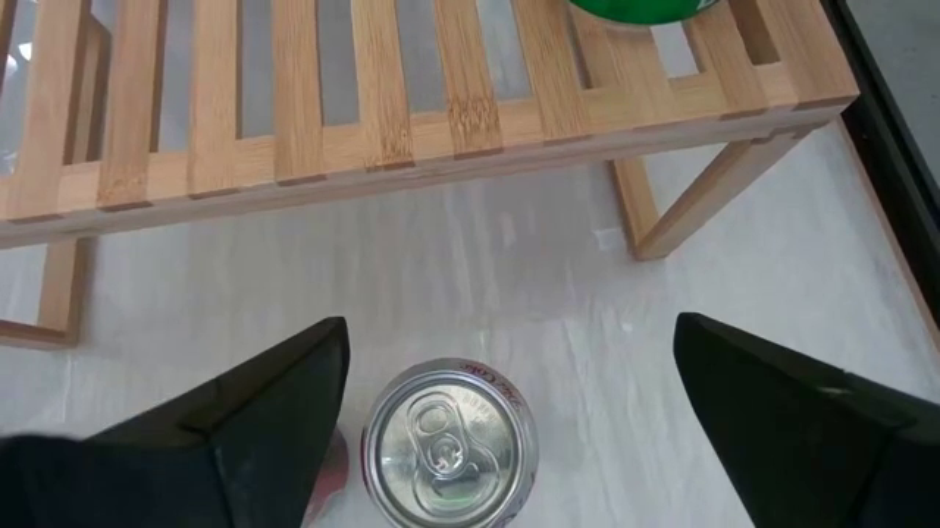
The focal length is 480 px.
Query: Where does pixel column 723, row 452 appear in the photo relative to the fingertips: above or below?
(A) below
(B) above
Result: (A) below
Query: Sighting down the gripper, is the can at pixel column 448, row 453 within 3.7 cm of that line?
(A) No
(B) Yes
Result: (A) No
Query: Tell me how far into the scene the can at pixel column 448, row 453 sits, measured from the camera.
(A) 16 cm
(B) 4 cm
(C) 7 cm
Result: (A) 16 cm
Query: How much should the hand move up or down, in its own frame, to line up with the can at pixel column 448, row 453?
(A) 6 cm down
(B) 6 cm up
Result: (A) 6 cm down
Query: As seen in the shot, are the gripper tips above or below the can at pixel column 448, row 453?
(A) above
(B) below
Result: (A) above
